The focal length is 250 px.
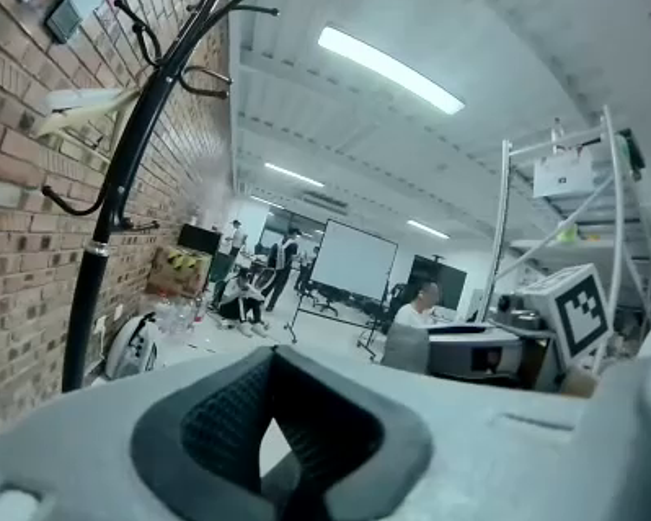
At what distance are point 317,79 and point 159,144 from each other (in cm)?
195.7

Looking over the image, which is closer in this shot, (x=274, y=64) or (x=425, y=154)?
(x=274, y=64)

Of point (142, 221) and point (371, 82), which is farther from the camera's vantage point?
point (371, 82)

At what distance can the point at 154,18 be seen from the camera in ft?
1.579

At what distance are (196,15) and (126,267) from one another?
1.329 metres

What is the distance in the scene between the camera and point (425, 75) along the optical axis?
1396 mm

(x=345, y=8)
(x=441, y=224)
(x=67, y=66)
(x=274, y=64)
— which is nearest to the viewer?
(x=67, y=66)

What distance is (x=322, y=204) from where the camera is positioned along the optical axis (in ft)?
13.219

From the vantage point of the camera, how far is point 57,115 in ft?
0.511

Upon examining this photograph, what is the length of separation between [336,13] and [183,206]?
2096 mm

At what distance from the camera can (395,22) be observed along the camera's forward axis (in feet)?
4.437

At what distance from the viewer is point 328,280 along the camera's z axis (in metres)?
3.424

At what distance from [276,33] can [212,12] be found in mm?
1966

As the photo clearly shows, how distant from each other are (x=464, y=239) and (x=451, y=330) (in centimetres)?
534.4

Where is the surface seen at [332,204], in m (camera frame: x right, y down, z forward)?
(0.124, -0.929, 4.094)

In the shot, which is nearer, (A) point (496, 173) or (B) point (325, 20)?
(B) point (325, 20)

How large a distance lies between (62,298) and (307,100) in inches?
118.98

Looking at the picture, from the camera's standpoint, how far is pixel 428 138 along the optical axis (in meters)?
2.771

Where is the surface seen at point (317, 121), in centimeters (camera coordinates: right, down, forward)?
(-5.7, -189.1, 306.1)

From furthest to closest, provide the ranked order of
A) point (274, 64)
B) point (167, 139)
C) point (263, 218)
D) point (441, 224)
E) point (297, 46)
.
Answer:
1. point (441, 224)
2. point (263, 218)
3. point (274, 64)
4. point (297, 46)
5. point (167, 139)

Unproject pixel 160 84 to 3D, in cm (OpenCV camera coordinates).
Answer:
(-30.9, -34.3, 33.4)

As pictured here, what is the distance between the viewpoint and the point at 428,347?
0.641 ft

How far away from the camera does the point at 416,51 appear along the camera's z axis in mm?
1588
